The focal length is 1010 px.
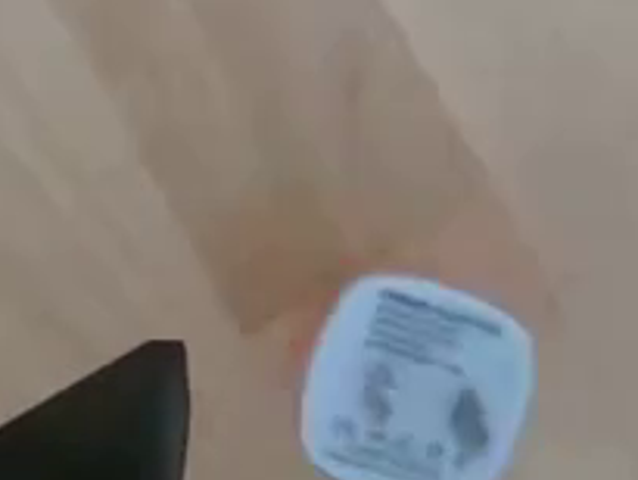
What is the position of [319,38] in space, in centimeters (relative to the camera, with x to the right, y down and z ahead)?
(0.0, -3.4, 16.9)

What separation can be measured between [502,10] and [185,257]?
68mm

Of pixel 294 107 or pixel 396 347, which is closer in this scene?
pixel 396 347

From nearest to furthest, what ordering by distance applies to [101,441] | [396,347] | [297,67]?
[101,441], [396,347], [297,67]

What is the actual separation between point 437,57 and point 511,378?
0.059 m

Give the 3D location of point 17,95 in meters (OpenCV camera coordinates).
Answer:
(-0.050, -0.024, 0.168)

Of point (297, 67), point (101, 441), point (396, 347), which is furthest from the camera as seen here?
point (297, 67)

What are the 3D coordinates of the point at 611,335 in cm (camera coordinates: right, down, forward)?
(5.1, 1.7, 17.6)

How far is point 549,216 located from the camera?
17.3 centimetres

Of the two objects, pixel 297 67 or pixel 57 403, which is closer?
pixel 57 403

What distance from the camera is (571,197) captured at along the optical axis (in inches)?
6.82

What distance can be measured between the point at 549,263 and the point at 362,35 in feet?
0.166

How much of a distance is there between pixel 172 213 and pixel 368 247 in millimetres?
34

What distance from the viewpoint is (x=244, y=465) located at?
175 mm

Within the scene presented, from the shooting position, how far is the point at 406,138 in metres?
0.171

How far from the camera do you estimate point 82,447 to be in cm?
7.8

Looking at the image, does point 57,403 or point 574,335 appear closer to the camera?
point 57,403

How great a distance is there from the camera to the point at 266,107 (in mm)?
170

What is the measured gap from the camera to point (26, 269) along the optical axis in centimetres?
17.0

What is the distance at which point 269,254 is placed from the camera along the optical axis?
0.172 meters

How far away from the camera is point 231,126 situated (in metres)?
0.170
